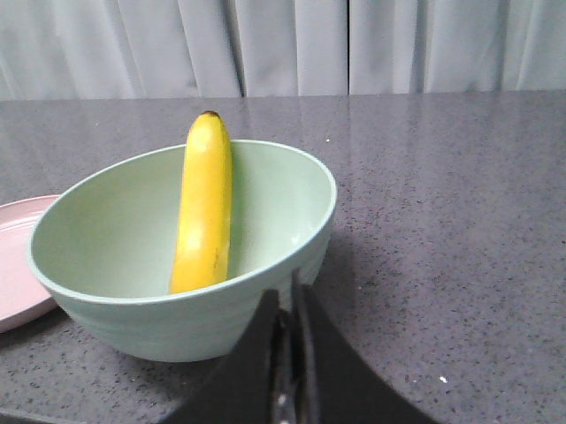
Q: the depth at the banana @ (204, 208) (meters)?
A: 0.322 meters
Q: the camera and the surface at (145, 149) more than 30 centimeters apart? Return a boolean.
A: true
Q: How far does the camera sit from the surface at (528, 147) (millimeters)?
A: 524 millimeters
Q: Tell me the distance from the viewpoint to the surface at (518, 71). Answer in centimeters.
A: 68.6 centimeters
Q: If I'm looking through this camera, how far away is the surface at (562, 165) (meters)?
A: 0.478 meters
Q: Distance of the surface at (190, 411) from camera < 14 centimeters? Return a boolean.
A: true
